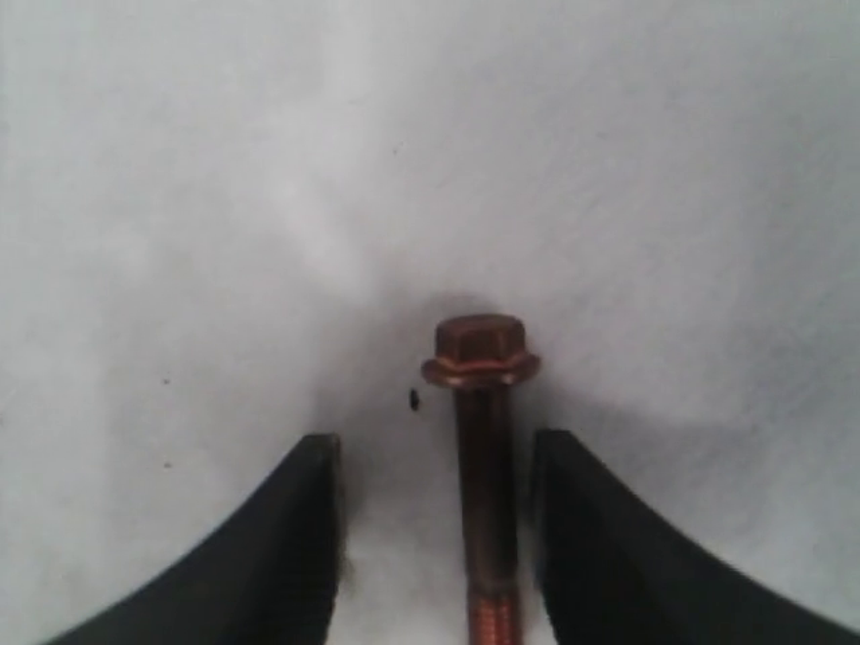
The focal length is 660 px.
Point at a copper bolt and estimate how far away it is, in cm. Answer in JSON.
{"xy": [484, 450], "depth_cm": 11.7}
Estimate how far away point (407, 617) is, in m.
0.13
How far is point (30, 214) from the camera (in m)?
0.12
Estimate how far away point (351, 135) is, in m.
0.12
